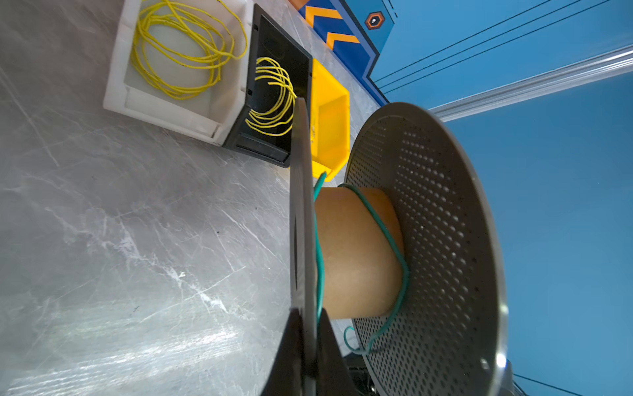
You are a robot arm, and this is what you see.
From the surface at (176, 319) to the surface at (50, 359) it is 10cm.
Looking through the camera, the surface at (127, 75) is about 25cm away.
From the look of it, the surface at (344, 153) is 45cm from the camera.
